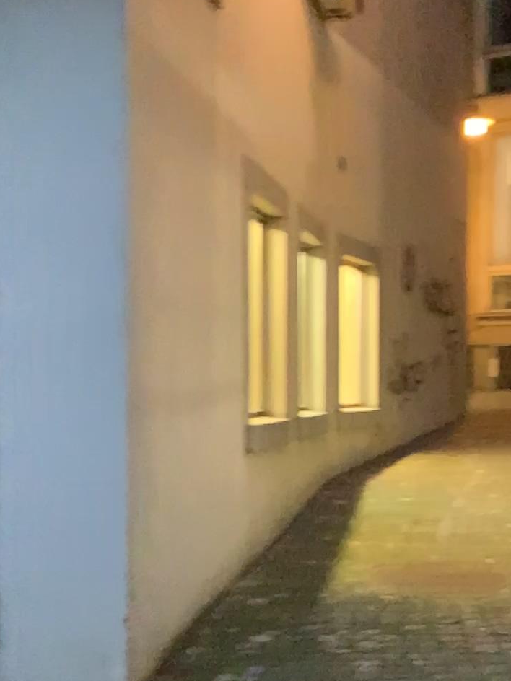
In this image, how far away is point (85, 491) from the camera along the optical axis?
3859 mm

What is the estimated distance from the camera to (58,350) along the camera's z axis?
3939 mm

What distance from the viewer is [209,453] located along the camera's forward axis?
187 inches

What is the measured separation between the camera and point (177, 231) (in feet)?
14.9

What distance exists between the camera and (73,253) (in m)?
3.92

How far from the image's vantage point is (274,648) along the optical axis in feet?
14.2

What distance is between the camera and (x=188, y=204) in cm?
460
